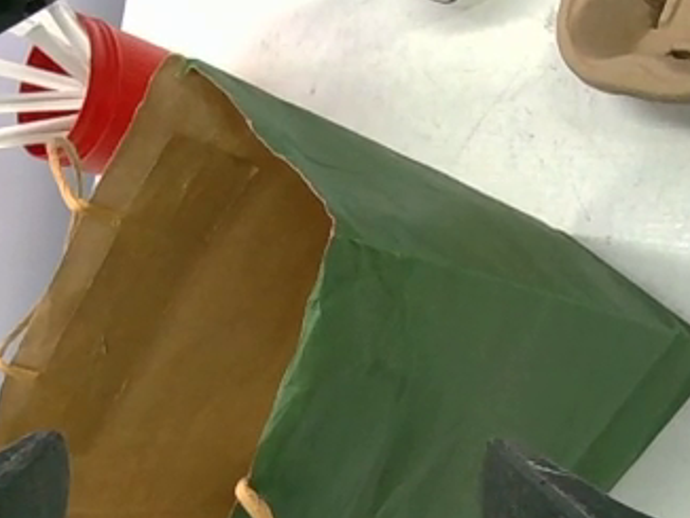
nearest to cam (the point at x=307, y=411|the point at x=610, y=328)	point at x=307, y=411
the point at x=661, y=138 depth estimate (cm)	45
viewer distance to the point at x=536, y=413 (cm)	32
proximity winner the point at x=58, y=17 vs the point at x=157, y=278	point at x=157, y=278
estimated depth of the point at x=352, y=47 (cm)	61
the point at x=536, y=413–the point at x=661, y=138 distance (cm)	20
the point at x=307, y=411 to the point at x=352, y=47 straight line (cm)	43
